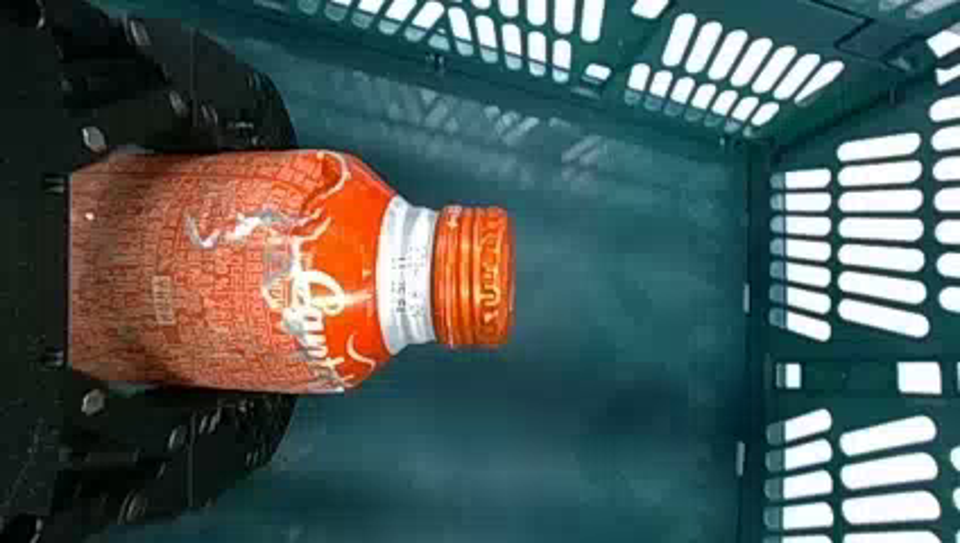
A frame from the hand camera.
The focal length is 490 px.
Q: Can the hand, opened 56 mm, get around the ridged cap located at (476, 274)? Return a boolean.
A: True
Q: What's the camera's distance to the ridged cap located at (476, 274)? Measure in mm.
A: 136
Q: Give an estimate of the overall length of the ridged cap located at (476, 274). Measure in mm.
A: 41
